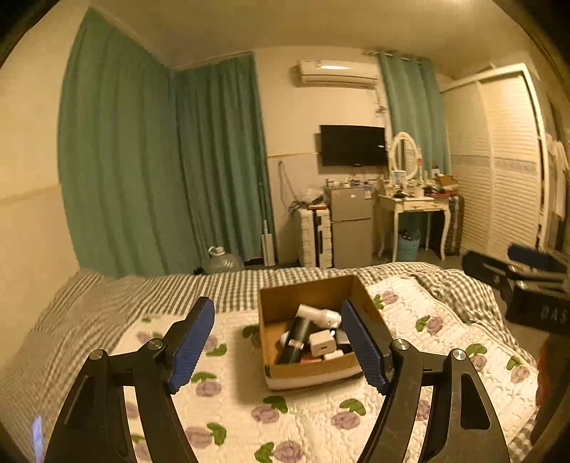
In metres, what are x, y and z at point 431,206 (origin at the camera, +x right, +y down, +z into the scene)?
(1.526, -0.369, 1.747)

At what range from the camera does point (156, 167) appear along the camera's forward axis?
1613 millimetres

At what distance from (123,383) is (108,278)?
0.98 meters

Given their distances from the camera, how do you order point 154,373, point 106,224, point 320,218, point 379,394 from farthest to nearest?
point 320,218 > point 106,224 > point 379,394 > point 154,373

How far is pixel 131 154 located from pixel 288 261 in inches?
74.90

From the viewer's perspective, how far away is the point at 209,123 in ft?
6.74

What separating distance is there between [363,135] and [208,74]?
1.85 meters

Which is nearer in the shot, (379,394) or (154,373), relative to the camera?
(154,373)

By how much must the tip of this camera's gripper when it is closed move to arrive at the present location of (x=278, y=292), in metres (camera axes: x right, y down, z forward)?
(0.005, 0.068, 0.319)

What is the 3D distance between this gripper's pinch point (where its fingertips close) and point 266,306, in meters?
0.35

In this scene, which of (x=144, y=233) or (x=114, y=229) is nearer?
(x=114, y=229)

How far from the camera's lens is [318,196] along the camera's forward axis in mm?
1882

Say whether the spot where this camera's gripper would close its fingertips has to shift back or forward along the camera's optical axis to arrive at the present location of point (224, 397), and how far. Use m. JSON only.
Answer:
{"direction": "forward", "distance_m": 0.187}

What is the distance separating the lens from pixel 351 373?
1.076 feet

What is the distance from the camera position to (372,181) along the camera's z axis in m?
2.13

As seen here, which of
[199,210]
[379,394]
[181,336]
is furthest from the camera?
[199,210]

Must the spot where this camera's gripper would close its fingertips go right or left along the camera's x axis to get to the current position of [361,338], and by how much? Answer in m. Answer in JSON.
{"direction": "right", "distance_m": 0.041}

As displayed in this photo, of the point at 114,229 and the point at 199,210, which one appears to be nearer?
the point at 114,229

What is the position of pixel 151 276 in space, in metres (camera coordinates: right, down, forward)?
(-0.933, 0.245, 1.441)

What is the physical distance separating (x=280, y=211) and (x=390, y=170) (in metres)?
1.28

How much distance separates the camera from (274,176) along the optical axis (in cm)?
219.3

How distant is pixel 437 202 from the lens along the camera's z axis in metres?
1.73

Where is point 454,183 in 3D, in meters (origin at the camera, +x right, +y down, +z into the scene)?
(1.904, -0.642, 1.709)

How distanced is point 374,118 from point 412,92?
69.3 cm

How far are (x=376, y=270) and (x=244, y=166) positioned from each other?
6.233ft

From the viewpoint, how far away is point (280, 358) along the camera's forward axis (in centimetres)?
37.7

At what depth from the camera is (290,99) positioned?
1.93 meters
